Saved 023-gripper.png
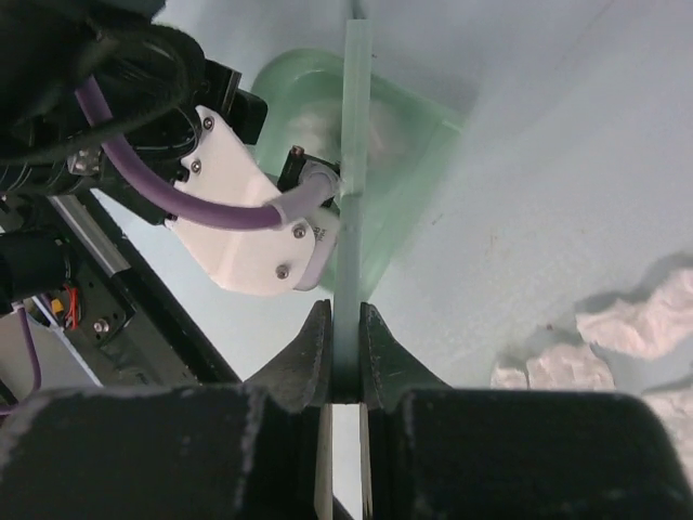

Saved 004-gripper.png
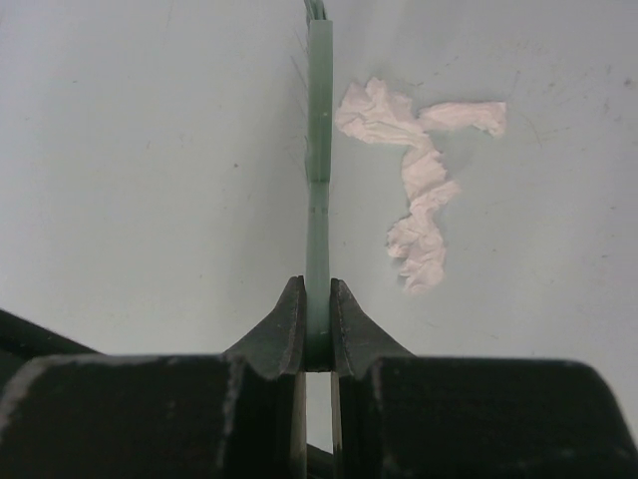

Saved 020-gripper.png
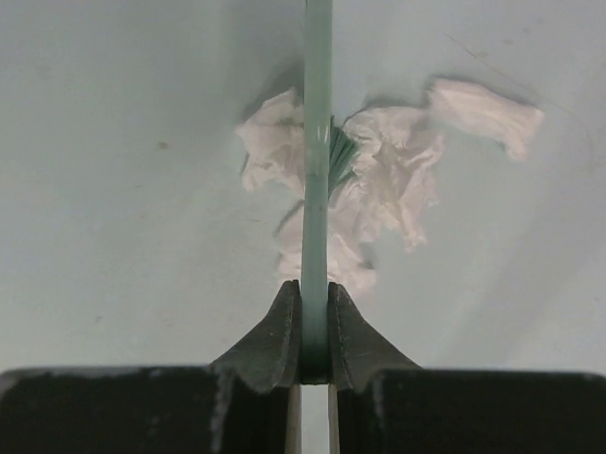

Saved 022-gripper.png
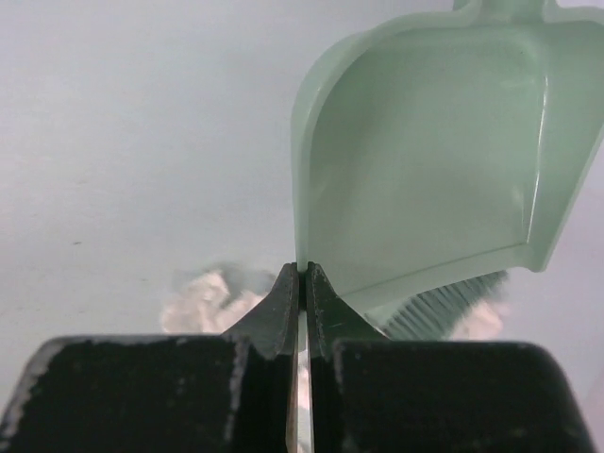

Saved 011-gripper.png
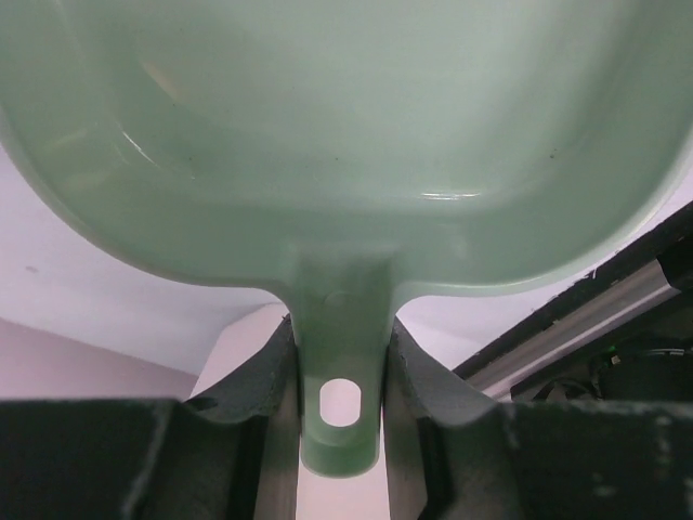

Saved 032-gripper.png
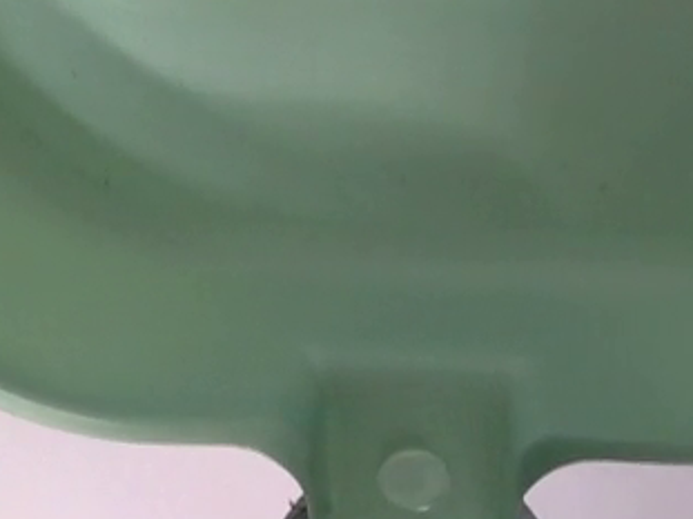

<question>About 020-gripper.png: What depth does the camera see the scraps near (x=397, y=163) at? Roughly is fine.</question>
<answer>12 in.</answer>
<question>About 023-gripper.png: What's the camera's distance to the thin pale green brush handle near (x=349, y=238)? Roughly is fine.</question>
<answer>6 in.</answer>
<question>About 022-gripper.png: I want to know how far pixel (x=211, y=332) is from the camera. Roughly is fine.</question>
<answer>10 in.</answer>
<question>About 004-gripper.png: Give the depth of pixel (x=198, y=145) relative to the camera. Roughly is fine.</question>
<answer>17 in.</answer>
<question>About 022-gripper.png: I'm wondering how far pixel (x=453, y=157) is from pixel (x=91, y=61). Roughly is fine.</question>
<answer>8 in.</answer>
